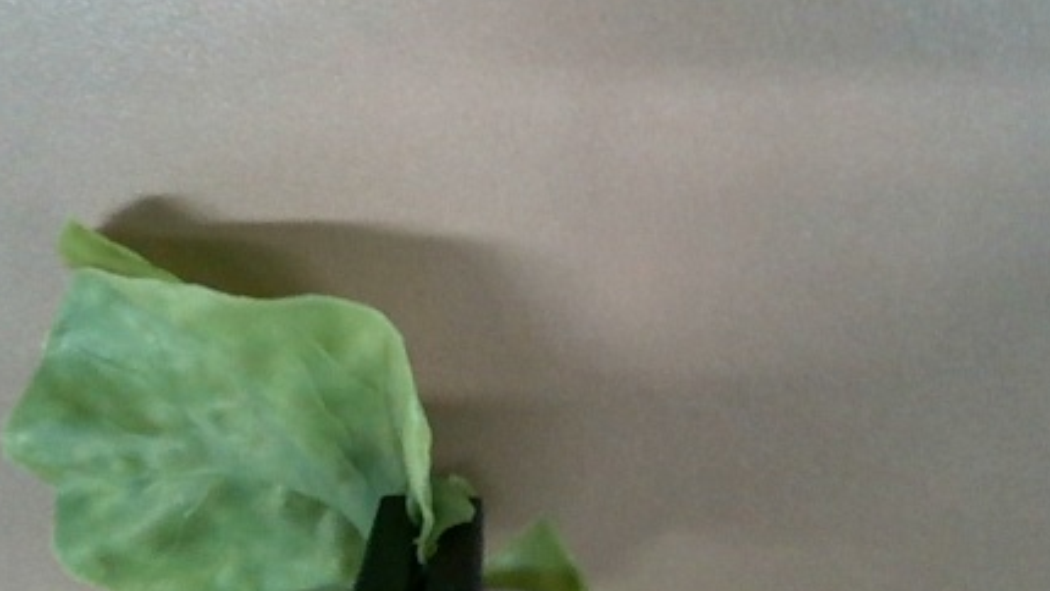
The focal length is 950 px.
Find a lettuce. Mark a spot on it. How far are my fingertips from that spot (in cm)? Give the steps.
Where the fingertips would meet: at (429, 580), depth ~ 16.4 cm
Lettuce: at (218, 445), depth ~ 14.6 cm
Forward = object depth - fingertip depth = 14.6 - 16.4 = -1.8 cm
Right of the fingertips ~ -3.1 cm
Down from the fingertips ~ -2.8 cm
Straight-line distance = sqrt(forward**2 + right**2 + down**2) = sqrt((-1.8)**2 + (-3.1)**2 + (-2.8)**2) = 4.5 cm
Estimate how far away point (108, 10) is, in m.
0.160
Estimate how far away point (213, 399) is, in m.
0.143
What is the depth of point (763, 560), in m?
0.181
